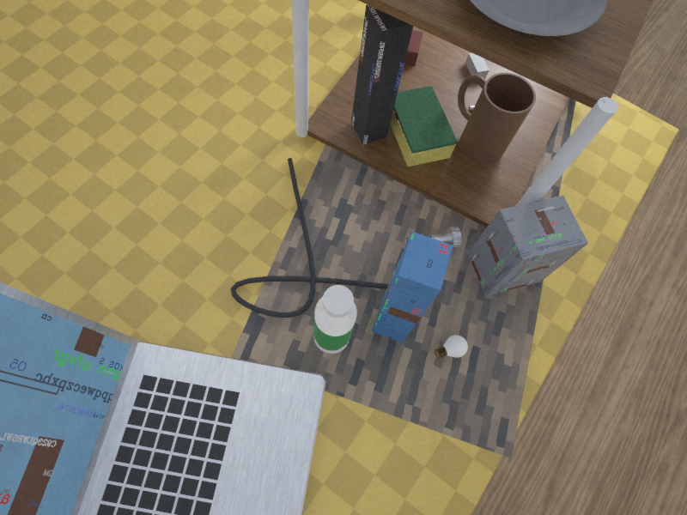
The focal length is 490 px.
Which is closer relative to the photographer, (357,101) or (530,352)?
(530,352)

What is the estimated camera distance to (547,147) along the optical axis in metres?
0.740

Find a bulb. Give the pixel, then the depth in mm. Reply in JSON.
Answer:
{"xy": [452, 348], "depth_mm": 579}

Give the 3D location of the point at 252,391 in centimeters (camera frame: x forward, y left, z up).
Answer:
(55.4, 10.4, -15.3)

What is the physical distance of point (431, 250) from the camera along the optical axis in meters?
0.442

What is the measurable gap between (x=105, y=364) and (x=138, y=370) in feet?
0.131

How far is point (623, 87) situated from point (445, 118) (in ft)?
4.910

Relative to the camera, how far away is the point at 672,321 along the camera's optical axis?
143.7cm

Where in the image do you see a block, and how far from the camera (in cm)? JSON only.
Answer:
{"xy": [413, 48], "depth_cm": 75.2}

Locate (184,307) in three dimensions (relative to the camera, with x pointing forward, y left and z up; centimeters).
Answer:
(60.1, 19.7, -6.2)

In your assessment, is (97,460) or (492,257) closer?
(97,460)

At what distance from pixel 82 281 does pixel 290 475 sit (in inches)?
13.67

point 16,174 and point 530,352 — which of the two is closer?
point 530,352

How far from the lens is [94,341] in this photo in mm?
514

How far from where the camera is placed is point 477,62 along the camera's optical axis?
76.0 cm

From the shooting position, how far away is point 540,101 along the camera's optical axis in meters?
0.762

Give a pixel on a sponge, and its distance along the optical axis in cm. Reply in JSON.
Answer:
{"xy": [422, 127], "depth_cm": 67.7}

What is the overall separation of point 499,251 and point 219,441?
1.254 ft

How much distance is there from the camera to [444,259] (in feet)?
1.441

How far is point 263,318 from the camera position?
0.602 metres
